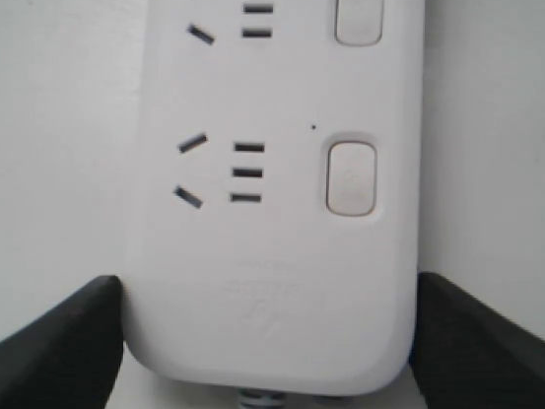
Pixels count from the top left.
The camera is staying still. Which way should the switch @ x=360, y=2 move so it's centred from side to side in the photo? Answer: left
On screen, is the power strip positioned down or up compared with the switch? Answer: down
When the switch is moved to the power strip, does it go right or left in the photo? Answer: left
